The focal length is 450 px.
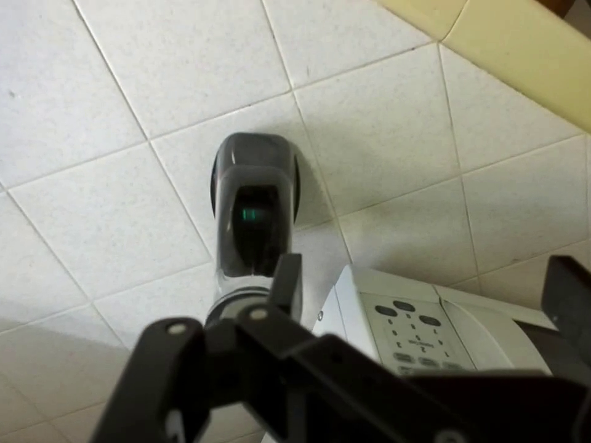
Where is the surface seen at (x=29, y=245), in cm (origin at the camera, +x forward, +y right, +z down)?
(36.4, -20.2, 1.8)

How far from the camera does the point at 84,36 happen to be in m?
0.295

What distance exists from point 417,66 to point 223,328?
262 millimetres

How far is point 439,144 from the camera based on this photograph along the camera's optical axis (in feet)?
1.131

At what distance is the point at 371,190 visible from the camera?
1.180 feet

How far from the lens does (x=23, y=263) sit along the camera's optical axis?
37.2 centimetres

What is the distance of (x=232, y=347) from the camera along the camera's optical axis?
0.113 meters

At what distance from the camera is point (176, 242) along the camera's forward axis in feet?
1.216

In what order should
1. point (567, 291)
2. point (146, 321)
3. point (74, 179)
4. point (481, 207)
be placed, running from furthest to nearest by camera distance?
point (146, 321)
point (481, 207)
point (74, 179)
point (567, 291)

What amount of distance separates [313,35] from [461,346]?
238mm

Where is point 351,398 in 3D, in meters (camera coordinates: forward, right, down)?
(0.080, 0.010, 0.031)

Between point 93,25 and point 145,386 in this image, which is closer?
point 145,386

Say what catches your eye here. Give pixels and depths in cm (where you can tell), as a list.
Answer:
- pale tiled counter (87, 216): 35.5 cm
- clear bottle (255, 216)
- white microwave (418, 333): 30.9 cm

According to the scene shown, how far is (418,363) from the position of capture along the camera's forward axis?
0.281 meters

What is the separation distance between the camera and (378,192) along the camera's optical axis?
361mm

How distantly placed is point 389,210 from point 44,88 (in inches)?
10.19

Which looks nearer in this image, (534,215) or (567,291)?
(567,291)

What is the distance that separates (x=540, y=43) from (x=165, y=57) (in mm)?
259
